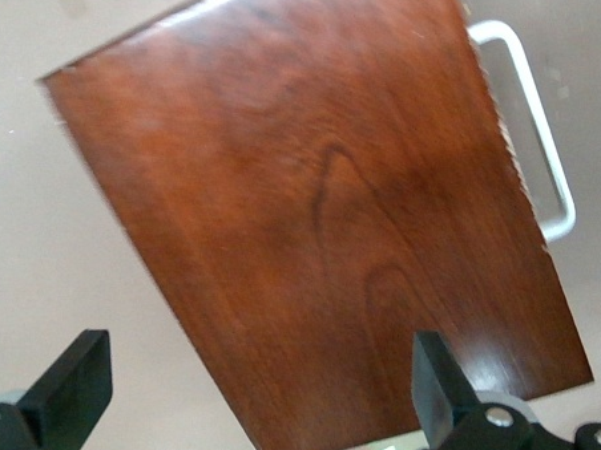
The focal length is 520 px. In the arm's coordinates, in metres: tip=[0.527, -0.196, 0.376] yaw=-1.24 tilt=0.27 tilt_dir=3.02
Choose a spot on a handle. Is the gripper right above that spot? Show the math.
Handle: pixel (487, 31)
Going straight down, the gripper lands at: (311, 166)
Offset right in the picture ~ 0.149 m
Offset up in the picture ~ 0.063 m
Picture right, in the arm's axes = (cos(yaw), sin(yaw)) = (cos(-1.24), sin(-1.24)) = (0.325, -0.946)
Picture up, in the arm's axes = (-sin(yaw), cos(yaw)) = (0.946, 0.325)
Move = offset right * picture right + offset up * picture up = 0.149 * (0.325, -0.946) + 0.063 * (0.946, 0.325) = (0.108, -0.120) m
New position = tip + move = (0.527, -0.196) + (0.108, -0.120) = (0.635, -0.316) m
Length of the move = sqrt(0.108**2 + (-0.120)**2) = 0.161 m
Lined up (within 0.02 m)? 0.161 >= 0.02, so no
